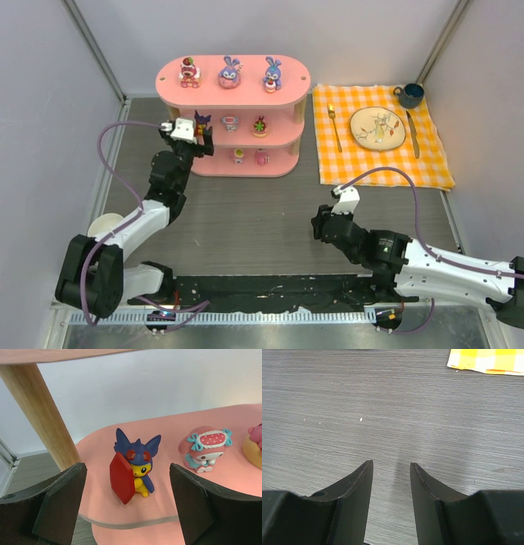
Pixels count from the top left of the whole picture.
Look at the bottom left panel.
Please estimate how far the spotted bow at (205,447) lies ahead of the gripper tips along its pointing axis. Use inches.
about 0.9 in
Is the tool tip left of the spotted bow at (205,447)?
yep
